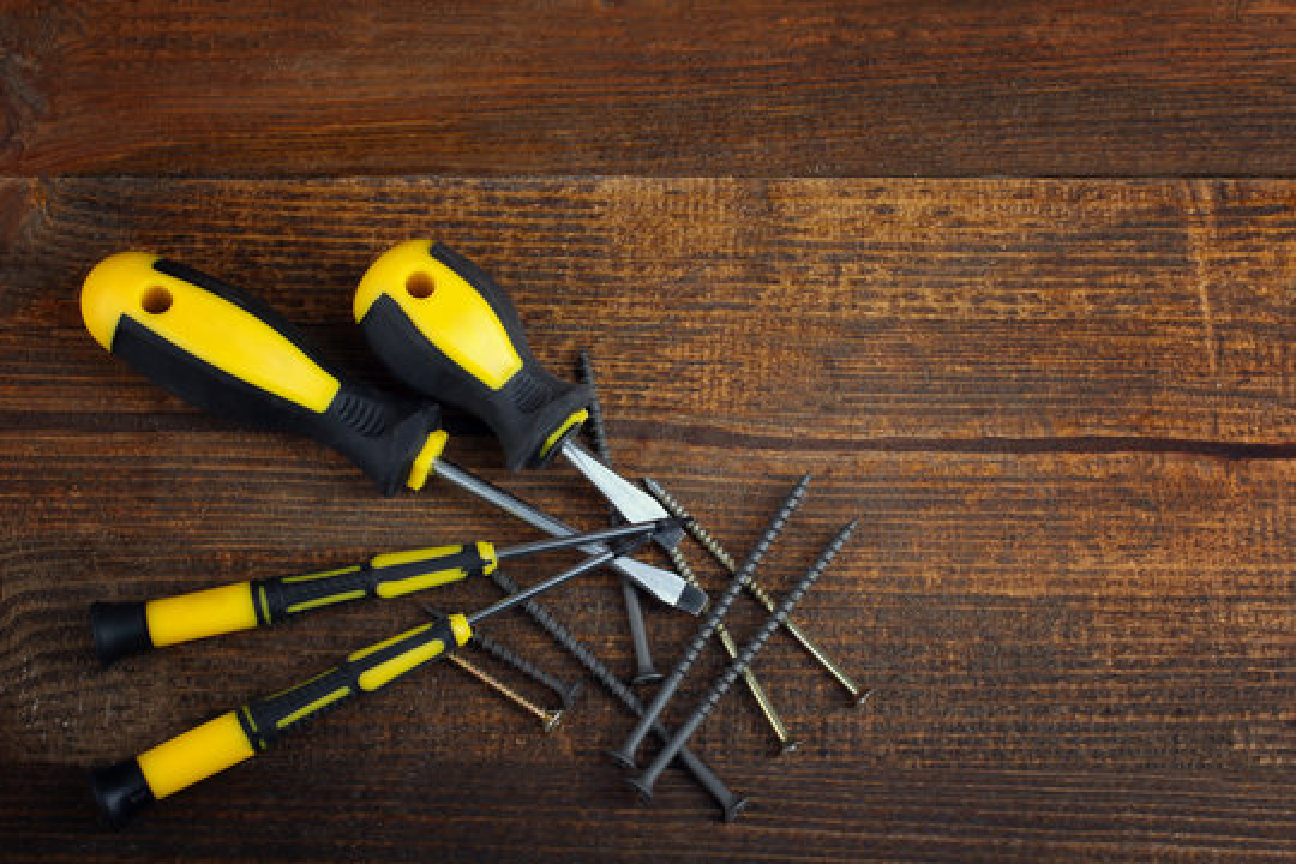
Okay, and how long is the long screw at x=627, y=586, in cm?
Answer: That's around 8.2 centimeters.
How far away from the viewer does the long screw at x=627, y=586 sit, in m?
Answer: I'd estimate 0.454 meters.
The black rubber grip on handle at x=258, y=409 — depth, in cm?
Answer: It's 43.6 centimeters away.
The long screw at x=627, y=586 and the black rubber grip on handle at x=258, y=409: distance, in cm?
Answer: About 9.9 centimeters apart.
